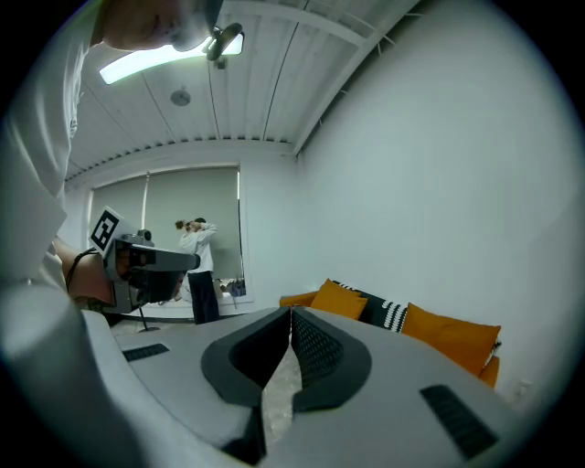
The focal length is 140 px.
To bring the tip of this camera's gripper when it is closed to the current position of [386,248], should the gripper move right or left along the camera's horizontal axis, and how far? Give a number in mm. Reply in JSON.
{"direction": "right", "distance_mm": 754}

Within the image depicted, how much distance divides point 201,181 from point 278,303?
2478mm

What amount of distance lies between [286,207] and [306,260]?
0.97 meters

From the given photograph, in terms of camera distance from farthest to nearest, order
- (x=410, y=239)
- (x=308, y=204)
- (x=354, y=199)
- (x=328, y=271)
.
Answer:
(x=308, y=204)
(x=328, y=271)
(x=354, y=199)
(x=410, y=239)

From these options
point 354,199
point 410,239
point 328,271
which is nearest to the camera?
point 410,239

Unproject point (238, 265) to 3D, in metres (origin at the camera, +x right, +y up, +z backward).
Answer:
(-0.897, -0.528, -2.129)

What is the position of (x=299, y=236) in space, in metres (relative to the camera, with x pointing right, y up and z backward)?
(0.107, -0.054, -2.385)

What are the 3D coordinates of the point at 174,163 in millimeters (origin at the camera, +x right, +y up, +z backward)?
(-2092, 1232, -1821)

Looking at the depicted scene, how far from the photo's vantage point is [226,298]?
1.86m

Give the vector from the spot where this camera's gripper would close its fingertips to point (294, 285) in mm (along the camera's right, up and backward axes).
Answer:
(34, -839, -2149)

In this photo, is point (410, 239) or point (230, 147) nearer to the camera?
point (410, 239)

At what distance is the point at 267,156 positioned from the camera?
2.34 m

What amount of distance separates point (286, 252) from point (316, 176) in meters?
1.30

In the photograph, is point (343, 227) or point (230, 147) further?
point (230, 147)

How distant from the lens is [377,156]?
1020 millimetres

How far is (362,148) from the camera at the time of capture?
115.8 cm

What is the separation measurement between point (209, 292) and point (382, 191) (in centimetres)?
216.4

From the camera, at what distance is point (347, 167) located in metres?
1.38

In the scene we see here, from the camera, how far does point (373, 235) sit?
3.637 ft

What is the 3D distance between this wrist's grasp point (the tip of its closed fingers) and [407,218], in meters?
1.10

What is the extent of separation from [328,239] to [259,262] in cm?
114.0

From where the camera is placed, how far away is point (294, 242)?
92.40 inches

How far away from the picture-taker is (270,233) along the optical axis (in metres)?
2.24

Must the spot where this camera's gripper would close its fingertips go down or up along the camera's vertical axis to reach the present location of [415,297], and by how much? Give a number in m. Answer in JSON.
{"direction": "down", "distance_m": 0.392}

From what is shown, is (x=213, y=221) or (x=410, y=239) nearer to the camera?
(x=410, y=239)

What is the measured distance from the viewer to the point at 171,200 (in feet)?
6.21

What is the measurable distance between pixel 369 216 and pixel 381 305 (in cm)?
77.0
